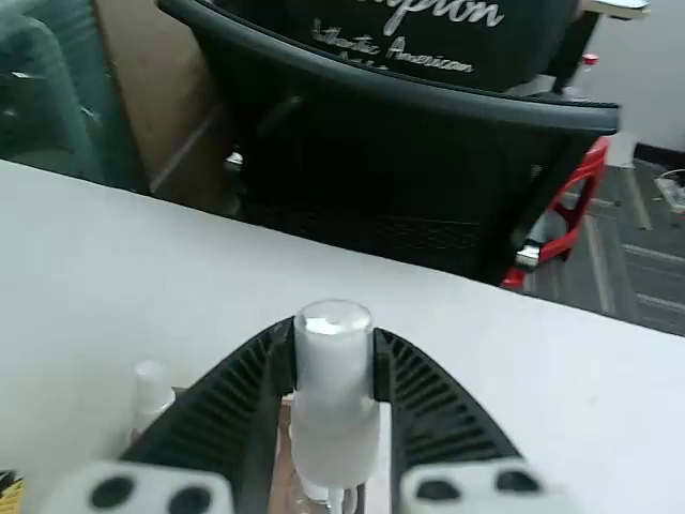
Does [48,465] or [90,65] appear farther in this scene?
[90,65]

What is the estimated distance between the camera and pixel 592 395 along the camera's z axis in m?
0.441

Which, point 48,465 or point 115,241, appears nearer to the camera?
point 48,465

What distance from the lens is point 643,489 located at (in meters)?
0.386

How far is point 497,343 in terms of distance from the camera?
0.468m

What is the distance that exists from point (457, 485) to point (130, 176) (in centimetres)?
135.7

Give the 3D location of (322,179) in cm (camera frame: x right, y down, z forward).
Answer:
(-4.2, -11.0, 67.7)

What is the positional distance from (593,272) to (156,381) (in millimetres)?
1548

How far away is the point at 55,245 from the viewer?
48.1 cm

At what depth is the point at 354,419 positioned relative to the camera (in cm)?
13.4

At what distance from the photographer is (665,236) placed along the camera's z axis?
5.606 ft

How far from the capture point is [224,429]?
91mm

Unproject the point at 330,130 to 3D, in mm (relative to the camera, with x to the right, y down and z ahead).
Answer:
(-27, -155, 585)

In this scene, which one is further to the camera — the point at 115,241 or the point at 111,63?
the point at 111,63

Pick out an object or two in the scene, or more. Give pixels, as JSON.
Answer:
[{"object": "black mesh chair", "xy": [407, 172]}]

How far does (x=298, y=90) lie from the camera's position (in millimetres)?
548

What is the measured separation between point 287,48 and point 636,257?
1.556 metres

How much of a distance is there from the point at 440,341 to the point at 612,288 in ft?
4.145
